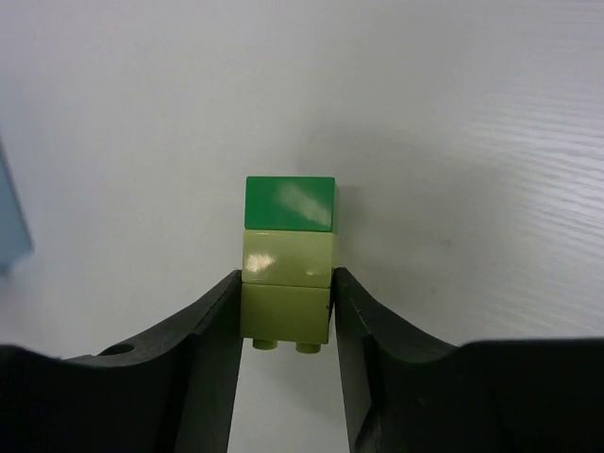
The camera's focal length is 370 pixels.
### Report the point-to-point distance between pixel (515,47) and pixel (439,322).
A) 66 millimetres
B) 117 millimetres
B

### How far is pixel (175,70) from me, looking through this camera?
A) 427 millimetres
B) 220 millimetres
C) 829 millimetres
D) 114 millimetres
B

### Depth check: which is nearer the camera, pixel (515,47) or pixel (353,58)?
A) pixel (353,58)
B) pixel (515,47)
B

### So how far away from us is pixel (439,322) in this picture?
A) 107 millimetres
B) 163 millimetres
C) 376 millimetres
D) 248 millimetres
B

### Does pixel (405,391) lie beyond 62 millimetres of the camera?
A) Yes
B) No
B

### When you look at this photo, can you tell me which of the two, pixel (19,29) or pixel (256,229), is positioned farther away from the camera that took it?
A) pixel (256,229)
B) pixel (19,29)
B

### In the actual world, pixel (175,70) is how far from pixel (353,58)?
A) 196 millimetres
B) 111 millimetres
B

